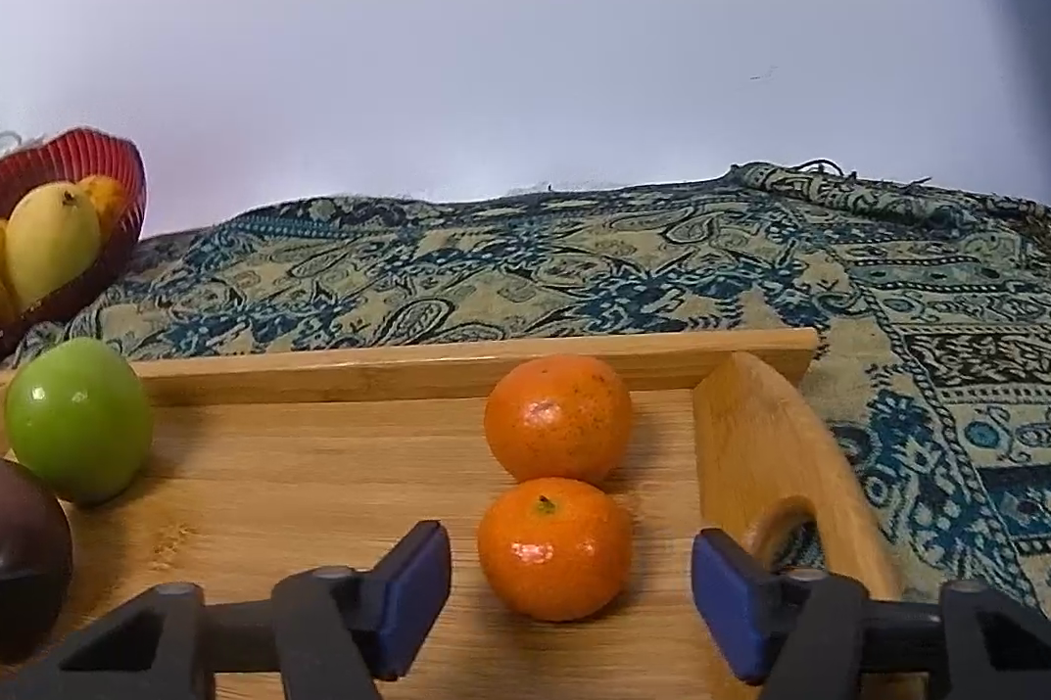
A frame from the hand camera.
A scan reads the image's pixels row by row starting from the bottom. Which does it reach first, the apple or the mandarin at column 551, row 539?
the mandarin
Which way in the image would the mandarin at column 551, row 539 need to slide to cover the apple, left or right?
left
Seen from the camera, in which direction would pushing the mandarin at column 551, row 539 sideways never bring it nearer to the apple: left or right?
right
